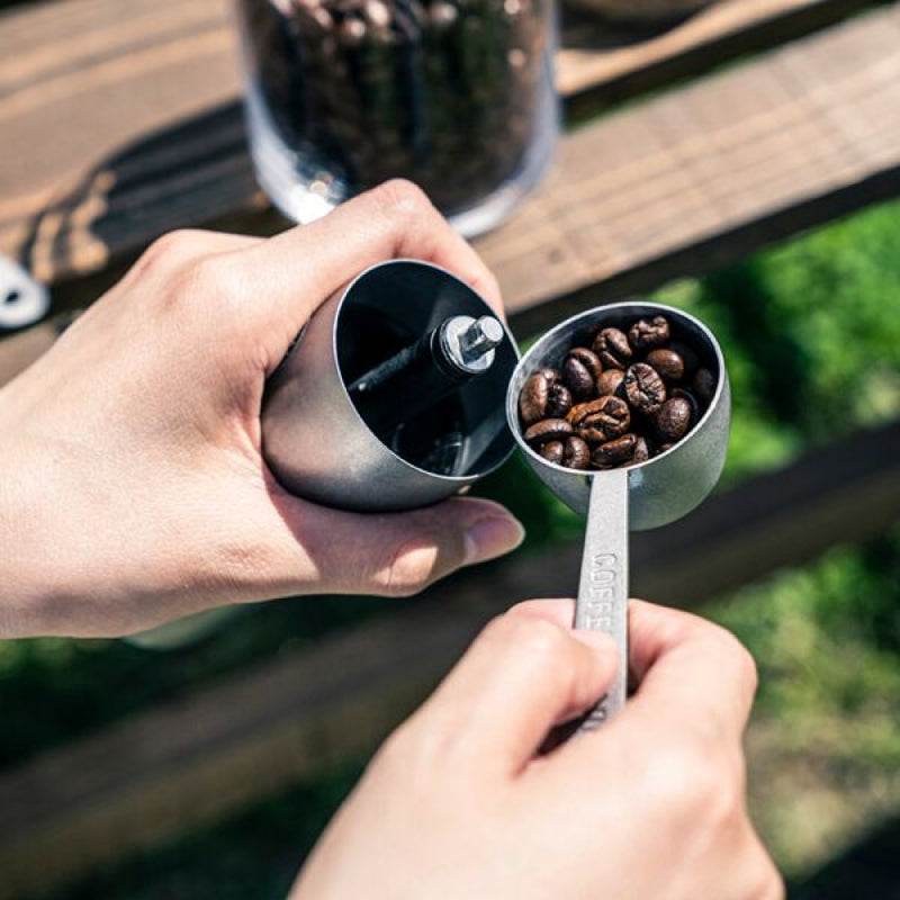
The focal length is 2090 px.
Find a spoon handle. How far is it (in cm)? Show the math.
Position in the image: (606, 582)
Opposite edges: (602, 723), (606, 471)
Size in the image = sqrt((606 - 602)**2 + (723 - 471)**2) = 252 px
Physical size ~ 5.4 cm
Distance = focal length * physical size / size in the image = 2090 * 5.4 / 252 = 44.8 cm
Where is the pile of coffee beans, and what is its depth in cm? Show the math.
Position in the image: (615, 397)
Opposite edges: (523, 433), (701, 366)
Size in the image = sqrt((701 - 523)**2 + (433 - 366)**2) = 190 px
Physical size ~ 4.4 cm
Distance = focal length * physical size / size in the image = 2090 * 4.4 / 190 = 48.4 cm
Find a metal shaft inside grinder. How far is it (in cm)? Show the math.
Position in the image: (425, 371)
Opposite edges: (360, 414), (500, 324)
Size in the image = sqrt((500 - 360)**2 + (414 - 324)**2) = 166 px
Physical size ~ 3.8 cm
Distance = focal length * physical size / size in the image = 2090 * 3.8 / 166 = 47.8 cm
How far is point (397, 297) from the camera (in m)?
0.503
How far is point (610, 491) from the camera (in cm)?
46.8
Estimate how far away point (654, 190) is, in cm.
61.9
